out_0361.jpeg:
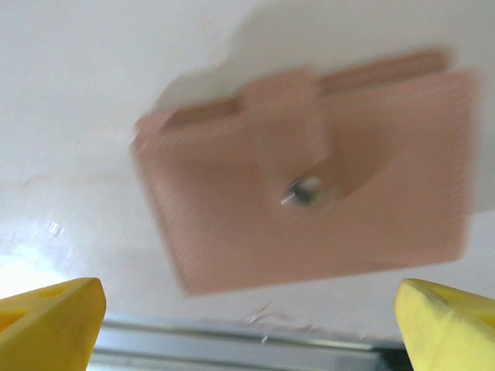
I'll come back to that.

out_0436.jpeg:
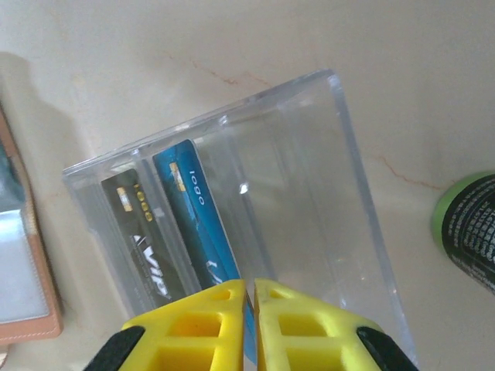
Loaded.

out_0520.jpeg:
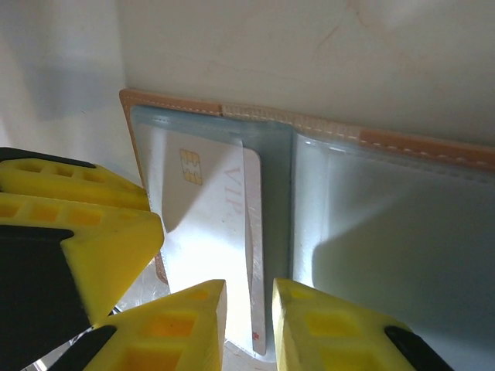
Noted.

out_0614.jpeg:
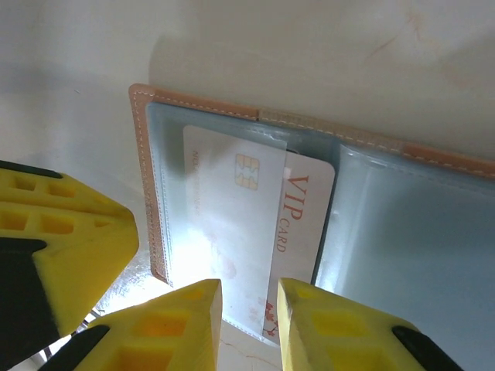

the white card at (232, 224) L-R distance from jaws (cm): 0.7 left
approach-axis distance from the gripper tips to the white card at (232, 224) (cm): 2.5
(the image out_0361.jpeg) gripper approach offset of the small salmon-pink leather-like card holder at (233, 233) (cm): 1.9
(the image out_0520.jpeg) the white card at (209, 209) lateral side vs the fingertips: left
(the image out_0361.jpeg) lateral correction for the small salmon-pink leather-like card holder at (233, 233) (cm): 0.6 left
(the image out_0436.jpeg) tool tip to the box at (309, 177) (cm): 6.9
